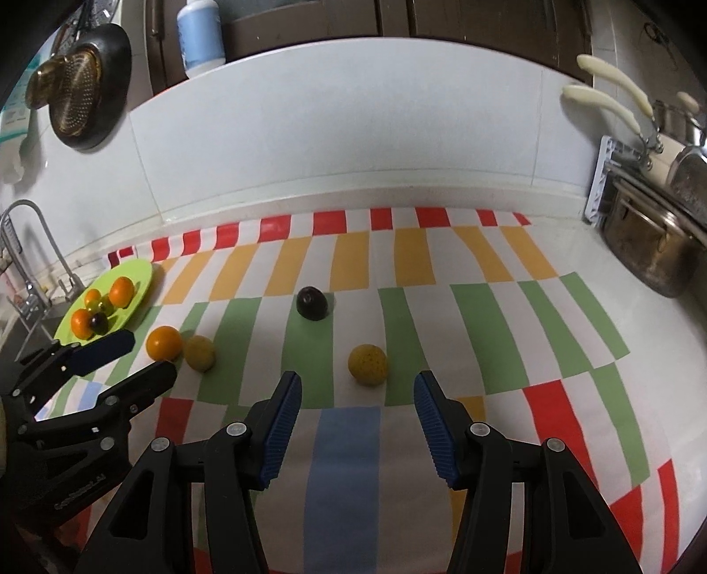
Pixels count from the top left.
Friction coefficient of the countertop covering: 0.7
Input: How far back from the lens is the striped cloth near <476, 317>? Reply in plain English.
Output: Around 8.4 in.
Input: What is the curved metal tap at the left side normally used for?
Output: It is used to supply running water at the sink.
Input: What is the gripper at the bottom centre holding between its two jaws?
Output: Nothing, it is empty.
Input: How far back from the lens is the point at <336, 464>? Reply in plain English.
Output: Depth: 5.5 in.
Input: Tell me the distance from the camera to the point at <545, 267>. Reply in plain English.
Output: Maybe 9.9 in.
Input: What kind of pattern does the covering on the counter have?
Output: Rows of coloured and white stripes or blocks.
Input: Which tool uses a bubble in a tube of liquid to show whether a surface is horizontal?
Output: A spirit level.
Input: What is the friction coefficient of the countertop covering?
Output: The friction coefficient of the countertop covering is 0.7.
